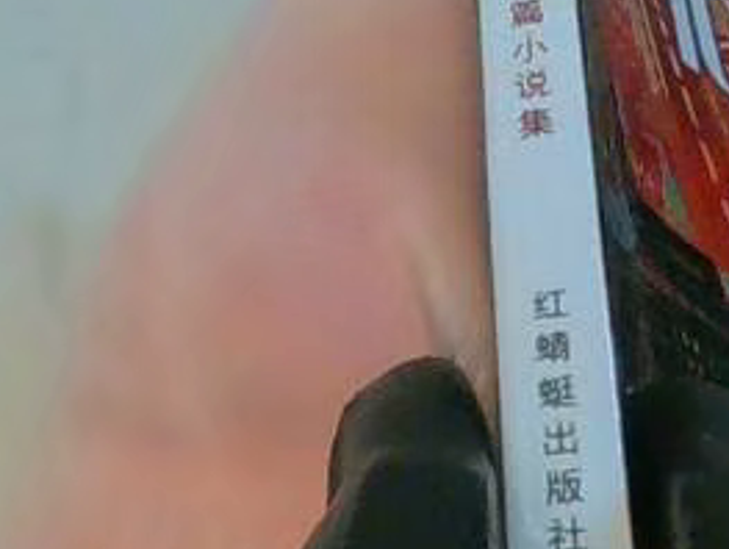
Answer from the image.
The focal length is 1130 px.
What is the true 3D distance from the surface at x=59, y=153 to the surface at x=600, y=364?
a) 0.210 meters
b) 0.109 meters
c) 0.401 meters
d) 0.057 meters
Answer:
c)
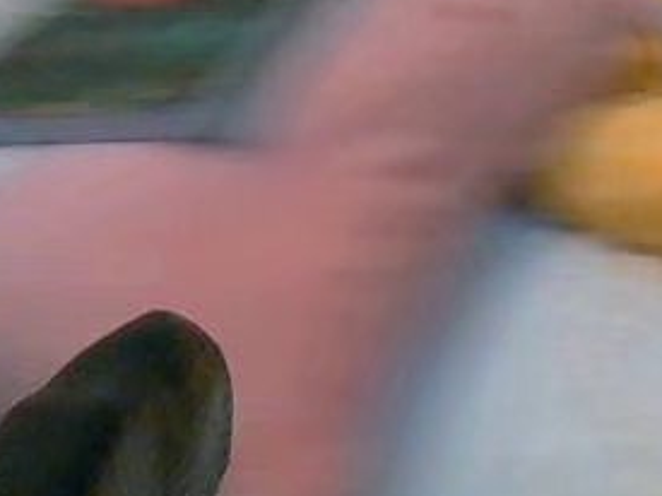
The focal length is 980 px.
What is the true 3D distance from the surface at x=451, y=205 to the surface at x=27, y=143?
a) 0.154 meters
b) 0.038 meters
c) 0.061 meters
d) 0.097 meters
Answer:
a)
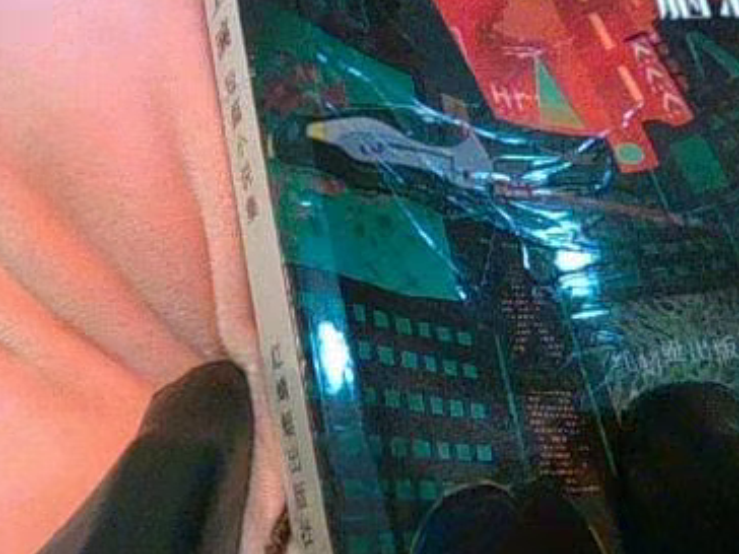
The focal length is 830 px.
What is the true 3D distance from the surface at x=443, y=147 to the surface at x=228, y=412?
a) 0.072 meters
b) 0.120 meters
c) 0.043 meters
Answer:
c)
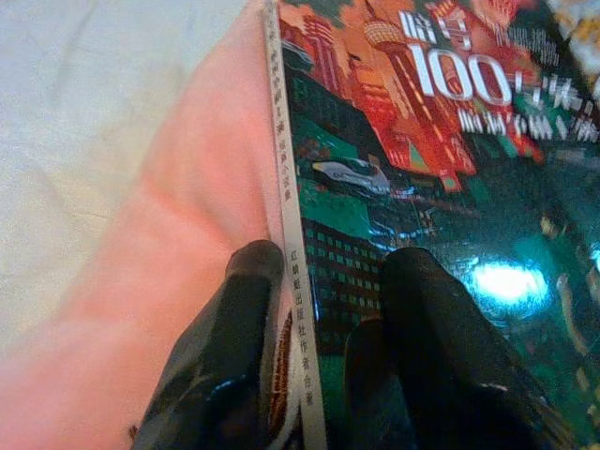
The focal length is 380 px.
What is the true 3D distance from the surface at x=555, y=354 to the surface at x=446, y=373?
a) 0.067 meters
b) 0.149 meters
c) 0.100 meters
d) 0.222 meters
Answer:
a)
